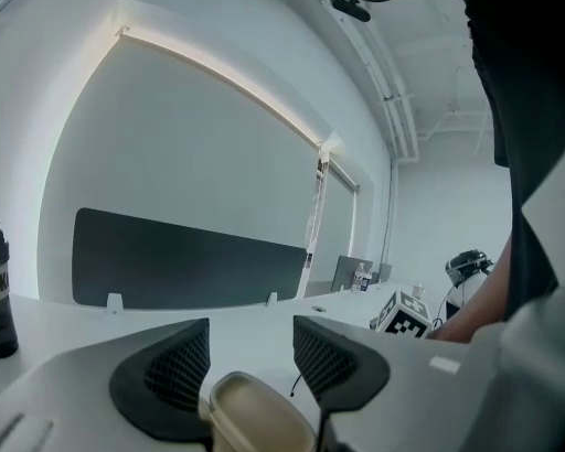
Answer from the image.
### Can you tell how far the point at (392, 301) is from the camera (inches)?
Roughly 9.2 in from the viewpoint.

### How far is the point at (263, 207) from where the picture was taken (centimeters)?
About 82.9 cm from the camera.

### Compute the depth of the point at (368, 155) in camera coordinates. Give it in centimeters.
Its depth is about 171.0 cm.

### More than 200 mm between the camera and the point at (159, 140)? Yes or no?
yes

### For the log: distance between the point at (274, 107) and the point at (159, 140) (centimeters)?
Roughly 67.3 cm in a straight line.

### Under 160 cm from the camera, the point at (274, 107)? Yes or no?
yes

